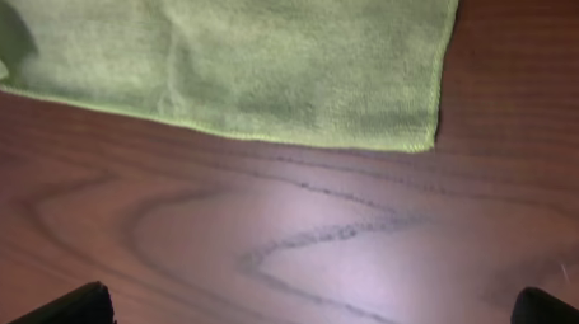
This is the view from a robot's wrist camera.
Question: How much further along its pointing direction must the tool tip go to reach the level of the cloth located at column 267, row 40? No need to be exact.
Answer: The cloth located at column 267, row 40 is 14 centimeters ahead.

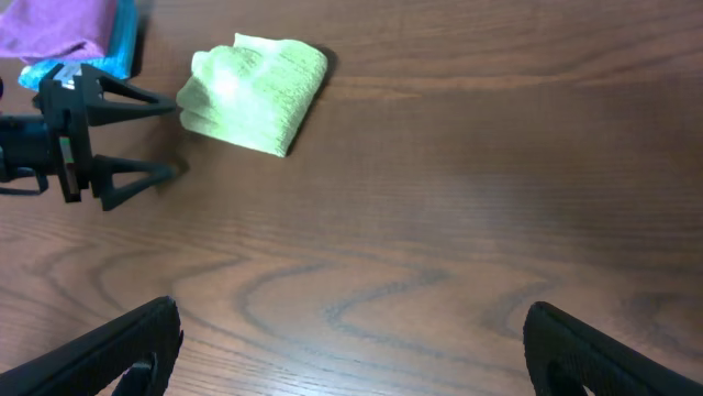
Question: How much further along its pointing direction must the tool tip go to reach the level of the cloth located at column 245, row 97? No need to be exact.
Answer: The cloth located at column 245, row 97 is 32 centimeters ahead.

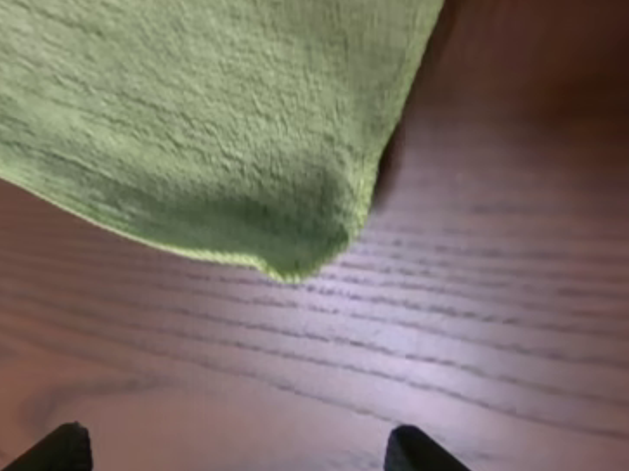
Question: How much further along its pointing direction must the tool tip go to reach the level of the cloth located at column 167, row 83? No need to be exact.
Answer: The cloth located at column 167, row 83 is 9 centimeters ahead.

